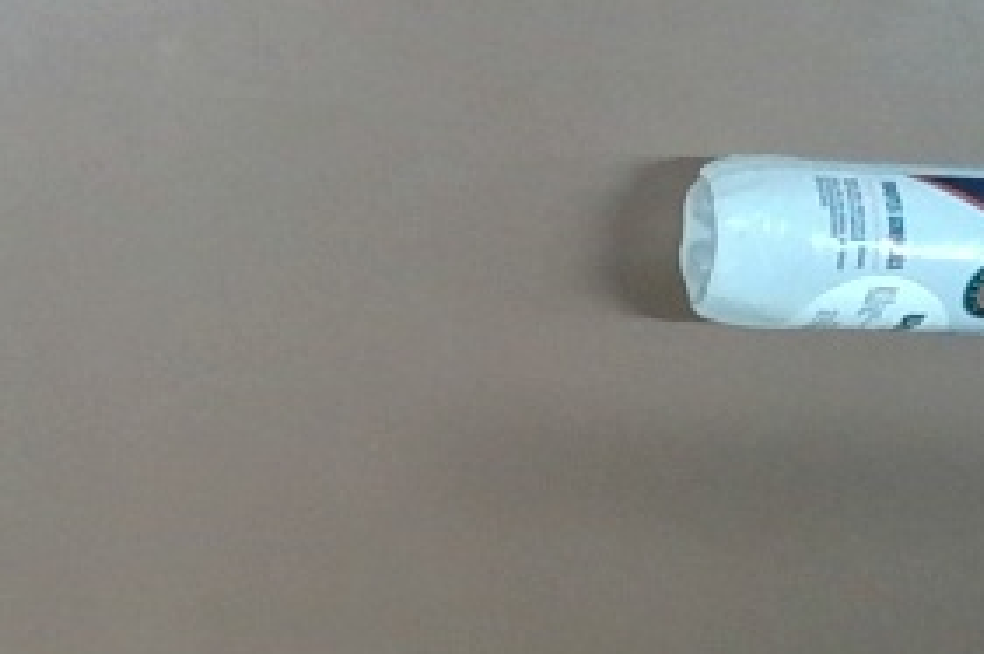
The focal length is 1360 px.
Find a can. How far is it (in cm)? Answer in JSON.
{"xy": [796, 246], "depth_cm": 55.7}
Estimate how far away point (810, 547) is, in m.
0.65
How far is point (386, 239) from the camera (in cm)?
63.7
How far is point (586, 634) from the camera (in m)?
0.66
